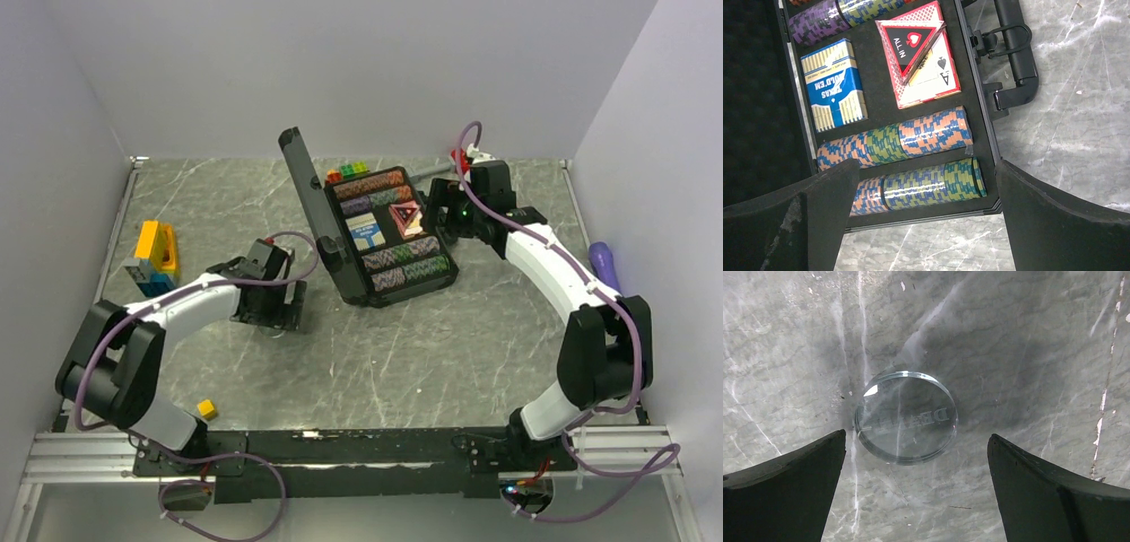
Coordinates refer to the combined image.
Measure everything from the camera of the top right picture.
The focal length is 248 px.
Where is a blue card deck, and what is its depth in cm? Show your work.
Pixel: (834, 84)
Edges: (825, 46), (842, 125)
Size in pixels = √((842 − 825)² + (125 − 46)²) = 81 px
Actual size ≈ 9.0 cm
Distance from the camera = focal length × actual size / size in pixels = 248 × 9.0 / 81 = 27.6 cm
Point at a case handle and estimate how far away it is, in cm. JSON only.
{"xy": [1015, 37], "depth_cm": 25.1}
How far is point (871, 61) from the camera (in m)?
0.268
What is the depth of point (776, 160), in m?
0.275
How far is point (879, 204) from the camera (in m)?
0.257
